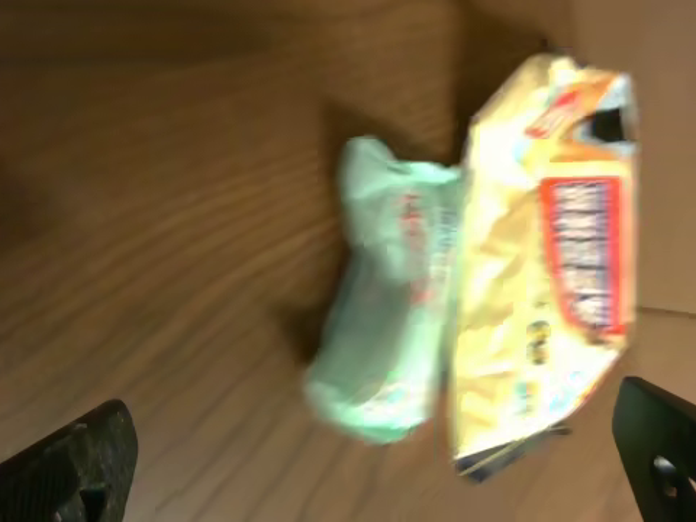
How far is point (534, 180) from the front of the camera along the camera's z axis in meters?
0.218

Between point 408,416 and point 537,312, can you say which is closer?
point 408,416

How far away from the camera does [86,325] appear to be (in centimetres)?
14.0

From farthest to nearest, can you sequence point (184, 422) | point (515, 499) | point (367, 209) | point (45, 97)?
point (515, 499) > point (367, 209) > point (184, 422) > point (45, 97)

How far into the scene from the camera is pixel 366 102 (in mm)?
203

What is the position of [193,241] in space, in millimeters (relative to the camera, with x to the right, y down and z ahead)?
(-52, -7, 159)

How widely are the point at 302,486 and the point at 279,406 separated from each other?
0.036m

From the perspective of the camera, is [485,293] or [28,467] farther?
[485,293]

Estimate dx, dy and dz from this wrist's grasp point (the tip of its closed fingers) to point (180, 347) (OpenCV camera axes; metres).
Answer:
(-0.058, -0.006, 0.062)

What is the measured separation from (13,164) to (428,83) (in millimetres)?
174

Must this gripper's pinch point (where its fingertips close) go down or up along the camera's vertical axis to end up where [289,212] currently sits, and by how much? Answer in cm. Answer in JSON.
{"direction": "up", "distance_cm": 5.3}

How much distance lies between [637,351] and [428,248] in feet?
1.011

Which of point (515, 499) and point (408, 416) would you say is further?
point (515, 499)

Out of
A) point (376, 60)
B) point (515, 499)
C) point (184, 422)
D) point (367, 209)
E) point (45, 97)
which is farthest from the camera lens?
point (515, 499)

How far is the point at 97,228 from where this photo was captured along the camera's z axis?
141 millimetres

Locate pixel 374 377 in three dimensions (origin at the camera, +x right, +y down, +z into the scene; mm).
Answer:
(9, 40, 163)

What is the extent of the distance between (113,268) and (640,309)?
38.3 centimetres

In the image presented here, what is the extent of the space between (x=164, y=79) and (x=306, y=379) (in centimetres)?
12.0

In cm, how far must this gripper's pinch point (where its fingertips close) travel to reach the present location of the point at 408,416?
7.5

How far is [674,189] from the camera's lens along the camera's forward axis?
1.026 feet

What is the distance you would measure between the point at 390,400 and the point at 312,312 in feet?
0.161

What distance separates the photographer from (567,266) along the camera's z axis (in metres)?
0.225

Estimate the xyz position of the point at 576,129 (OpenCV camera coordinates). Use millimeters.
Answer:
(110, -63, 222)

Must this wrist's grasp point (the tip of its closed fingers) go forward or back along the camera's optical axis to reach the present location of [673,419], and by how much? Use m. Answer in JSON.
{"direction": "back", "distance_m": 0.019}

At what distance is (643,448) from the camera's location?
0.083 meters

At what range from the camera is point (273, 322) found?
0.178 m

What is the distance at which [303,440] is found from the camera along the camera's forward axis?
0.618 feet
